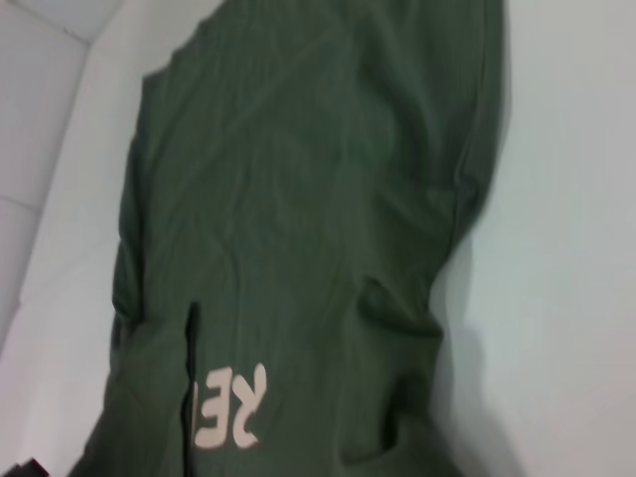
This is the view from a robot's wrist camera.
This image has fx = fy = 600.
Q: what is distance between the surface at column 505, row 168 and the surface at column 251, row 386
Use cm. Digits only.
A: 21.4
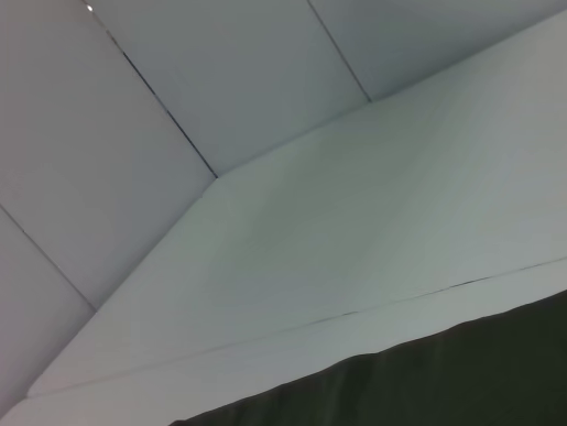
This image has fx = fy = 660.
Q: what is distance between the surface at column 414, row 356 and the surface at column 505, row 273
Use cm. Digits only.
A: 9.3
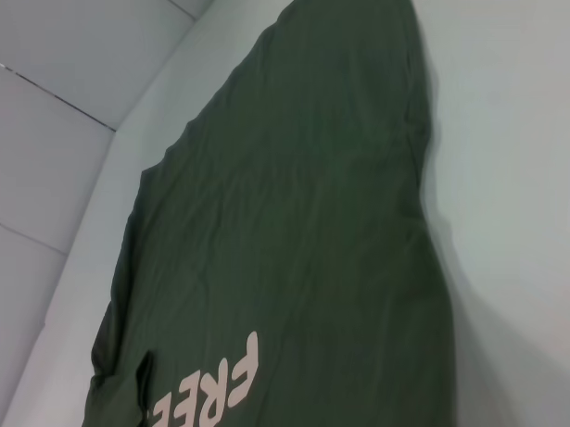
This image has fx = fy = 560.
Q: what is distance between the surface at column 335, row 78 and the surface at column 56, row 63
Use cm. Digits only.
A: 101.3
